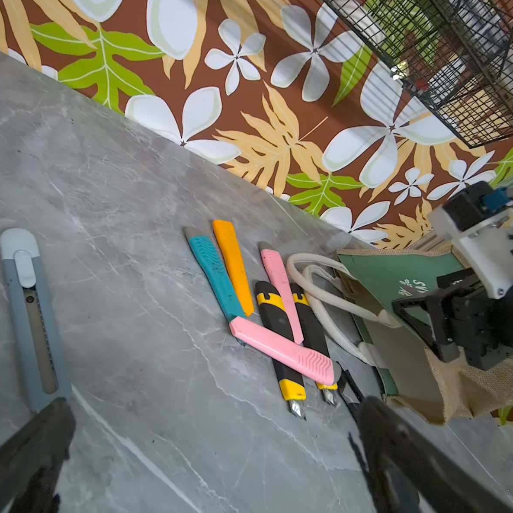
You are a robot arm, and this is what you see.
Q: lateral offset of the yellow-and-black cutter seen at (x=269, y=301) from the end effector's fingertips.
A) 7 cm to the right B) 7 cm to the left
=> A
Forward gap along the gripper's axis between gripper tips and the yellow-and-black cutter seen at (x=269, y=301)?
A) 51 cm B) 6 cm C) 12 cm D) 25 cm
=> D
to reach the pink knife seen at (x=272, y=259) do the jaws go right?
A) Yes B) No
=> A
